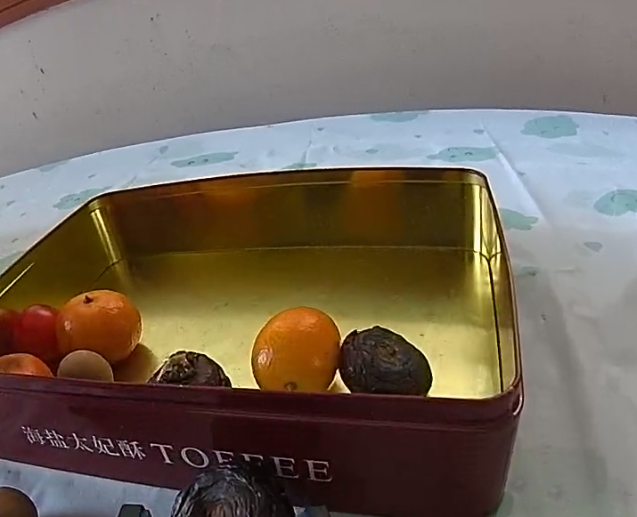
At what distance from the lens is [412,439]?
14.4 cm

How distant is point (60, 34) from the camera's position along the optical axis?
69.0 centimetres

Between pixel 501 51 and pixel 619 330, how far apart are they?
509 mm

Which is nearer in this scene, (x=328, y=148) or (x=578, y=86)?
(x=328, y=148)

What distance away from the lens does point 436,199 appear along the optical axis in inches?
11.59

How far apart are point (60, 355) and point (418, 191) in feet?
0.679

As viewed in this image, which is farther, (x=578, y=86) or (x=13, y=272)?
(x=578, y=86)

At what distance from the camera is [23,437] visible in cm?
18.6

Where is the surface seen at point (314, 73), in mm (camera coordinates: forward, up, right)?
(686, 241, 3)

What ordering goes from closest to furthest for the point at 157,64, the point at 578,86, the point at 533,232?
the point at 533,232
the point at 578,86
the point at 157,64

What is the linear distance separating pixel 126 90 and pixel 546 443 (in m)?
0.714

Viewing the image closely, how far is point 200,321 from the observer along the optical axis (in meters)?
0.278

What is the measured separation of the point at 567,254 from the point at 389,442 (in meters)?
0.203

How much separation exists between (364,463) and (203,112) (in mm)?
655

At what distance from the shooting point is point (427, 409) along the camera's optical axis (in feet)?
0.456

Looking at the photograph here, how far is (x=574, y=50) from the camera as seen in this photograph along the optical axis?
2.022 ft

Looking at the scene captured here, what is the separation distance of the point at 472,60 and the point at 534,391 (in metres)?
0.550

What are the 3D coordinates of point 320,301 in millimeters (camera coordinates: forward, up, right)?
(279, -22, 1)

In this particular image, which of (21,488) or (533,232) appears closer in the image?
(21,488)

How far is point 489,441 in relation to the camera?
14.0 centimetres

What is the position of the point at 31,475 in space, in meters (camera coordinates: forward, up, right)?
(0.192, -0.087, -0.118)

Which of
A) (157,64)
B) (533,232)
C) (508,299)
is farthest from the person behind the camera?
(157,64)

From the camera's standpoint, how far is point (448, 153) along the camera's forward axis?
0.468 m
